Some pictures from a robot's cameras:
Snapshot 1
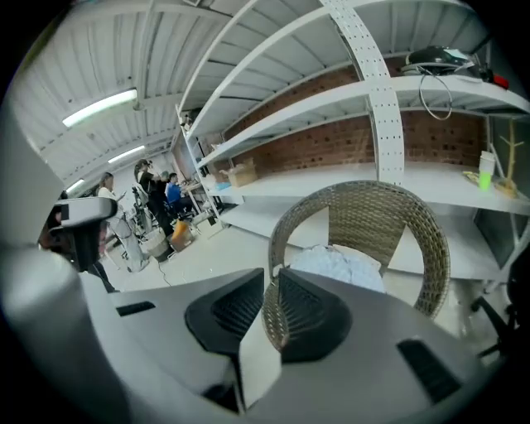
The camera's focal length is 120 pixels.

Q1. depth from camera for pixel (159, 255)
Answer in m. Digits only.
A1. 1.39

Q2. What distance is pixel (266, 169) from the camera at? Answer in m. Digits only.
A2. 1.67

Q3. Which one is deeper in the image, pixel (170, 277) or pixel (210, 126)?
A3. pixel (210, 126)

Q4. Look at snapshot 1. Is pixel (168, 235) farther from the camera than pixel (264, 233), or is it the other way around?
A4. pixel (168, 235)

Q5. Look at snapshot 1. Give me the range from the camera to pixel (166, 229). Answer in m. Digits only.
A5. 1.78

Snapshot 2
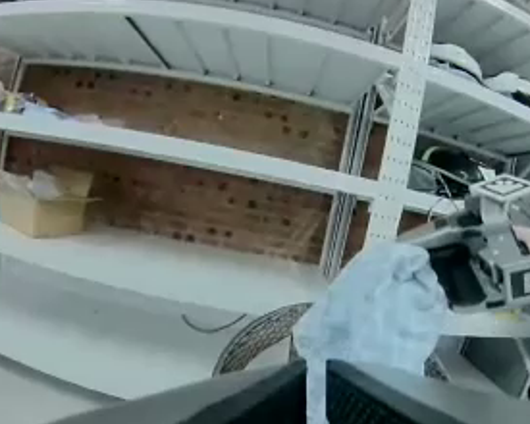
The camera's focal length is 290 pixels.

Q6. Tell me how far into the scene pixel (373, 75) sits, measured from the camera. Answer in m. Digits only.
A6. 0.96

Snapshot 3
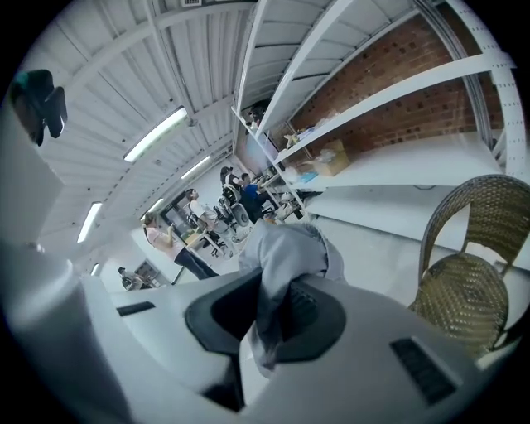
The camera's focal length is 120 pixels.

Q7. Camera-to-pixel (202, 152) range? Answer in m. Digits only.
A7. 3.91

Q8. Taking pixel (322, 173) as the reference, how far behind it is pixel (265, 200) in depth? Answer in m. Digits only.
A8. 1.78

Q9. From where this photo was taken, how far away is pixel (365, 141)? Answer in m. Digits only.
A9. 1.03

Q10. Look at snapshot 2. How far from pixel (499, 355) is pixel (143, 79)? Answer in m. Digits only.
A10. 2.48

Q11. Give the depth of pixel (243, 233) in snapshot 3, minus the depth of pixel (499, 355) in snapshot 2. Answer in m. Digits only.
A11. 0.95

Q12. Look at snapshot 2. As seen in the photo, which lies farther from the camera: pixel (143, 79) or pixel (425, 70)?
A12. pixel (143, 79)

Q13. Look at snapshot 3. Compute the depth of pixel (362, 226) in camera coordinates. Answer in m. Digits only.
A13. 1.12

